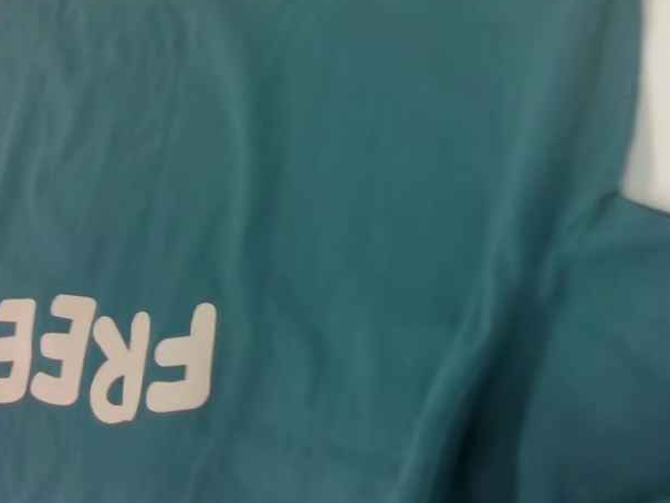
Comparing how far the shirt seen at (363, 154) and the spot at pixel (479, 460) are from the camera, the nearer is the spot at pixel (479, 460).
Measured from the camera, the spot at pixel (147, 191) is 34.6 centimetres away.
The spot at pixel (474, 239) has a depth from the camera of 25.3 centimetres.
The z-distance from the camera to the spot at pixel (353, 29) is 31.7 centimetres.
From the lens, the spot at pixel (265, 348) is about 28.0 centimetres away.
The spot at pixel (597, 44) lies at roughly 25.5 centimetres from the camera.
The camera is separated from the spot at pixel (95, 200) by 36.2 centimetres.
